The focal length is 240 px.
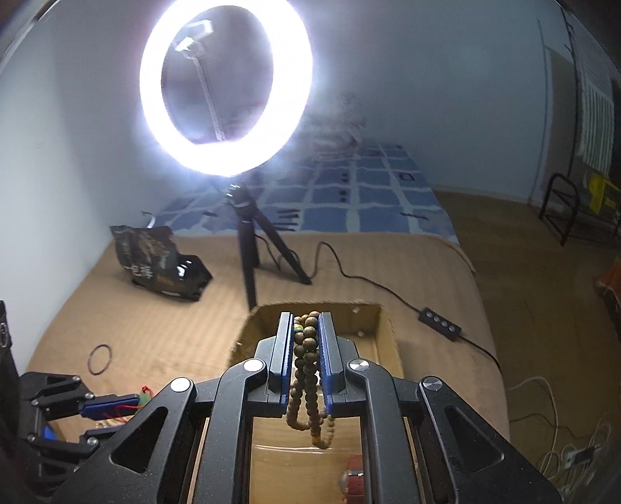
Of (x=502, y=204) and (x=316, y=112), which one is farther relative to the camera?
(x=502, y=204)

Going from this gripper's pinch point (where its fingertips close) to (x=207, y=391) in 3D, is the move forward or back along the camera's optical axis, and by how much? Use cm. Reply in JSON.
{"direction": "back", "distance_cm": 6.0}

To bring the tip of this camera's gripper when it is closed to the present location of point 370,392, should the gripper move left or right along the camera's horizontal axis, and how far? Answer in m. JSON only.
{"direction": "right", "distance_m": 0.019}

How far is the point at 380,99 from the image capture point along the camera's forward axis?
1.13m

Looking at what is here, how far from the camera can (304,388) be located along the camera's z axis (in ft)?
0.36

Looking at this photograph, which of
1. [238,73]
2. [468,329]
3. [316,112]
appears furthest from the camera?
[316,112]

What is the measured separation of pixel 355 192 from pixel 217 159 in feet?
1.72

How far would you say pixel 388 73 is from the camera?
3.329ft

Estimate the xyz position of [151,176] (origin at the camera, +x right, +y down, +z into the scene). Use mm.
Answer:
(-597, -315, 754)

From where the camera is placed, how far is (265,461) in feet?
0.60

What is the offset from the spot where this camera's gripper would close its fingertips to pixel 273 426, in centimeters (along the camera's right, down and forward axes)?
(-3.7, 15.5, 9.1)

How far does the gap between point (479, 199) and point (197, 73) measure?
5.679 ft

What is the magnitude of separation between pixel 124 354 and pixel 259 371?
1.305 feet

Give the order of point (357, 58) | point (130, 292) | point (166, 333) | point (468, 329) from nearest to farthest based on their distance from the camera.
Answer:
point (468, 329) < point (166, 333) < point (130, 292) < point (357, 58)

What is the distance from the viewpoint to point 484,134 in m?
1.06

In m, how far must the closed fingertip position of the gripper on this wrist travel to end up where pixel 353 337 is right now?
0.20

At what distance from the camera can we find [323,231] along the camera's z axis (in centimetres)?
55.0

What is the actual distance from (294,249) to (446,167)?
4.504ft

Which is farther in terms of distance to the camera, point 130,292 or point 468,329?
point 130,292

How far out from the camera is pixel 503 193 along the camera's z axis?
49.14 inches

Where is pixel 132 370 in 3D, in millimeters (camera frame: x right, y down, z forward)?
(-282, 184, 281)

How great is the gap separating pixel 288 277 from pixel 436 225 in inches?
15.00

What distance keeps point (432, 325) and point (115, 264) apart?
76.2 cm

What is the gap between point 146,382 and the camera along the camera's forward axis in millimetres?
267

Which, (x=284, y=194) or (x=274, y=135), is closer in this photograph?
(x=274, y=135)

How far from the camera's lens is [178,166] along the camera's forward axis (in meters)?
0.89

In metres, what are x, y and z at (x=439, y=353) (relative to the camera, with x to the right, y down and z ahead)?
(0.181, 0.130, 0.268)
